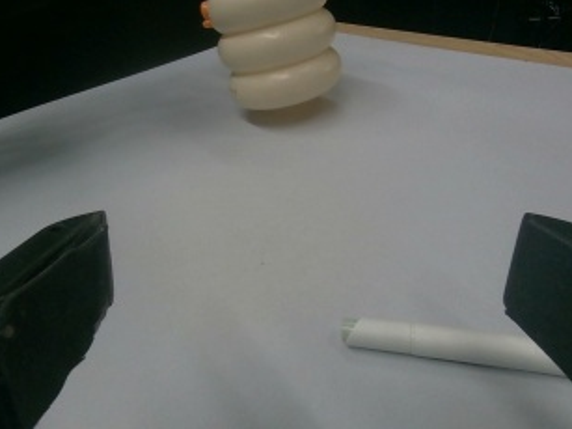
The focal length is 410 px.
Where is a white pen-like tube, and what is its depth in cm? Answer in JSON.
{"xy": [427, 340], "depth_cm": 16.2}
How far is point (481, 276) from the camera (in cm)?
19.5
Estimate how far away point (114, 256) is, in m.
0.252
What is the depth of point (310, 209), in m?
0.259
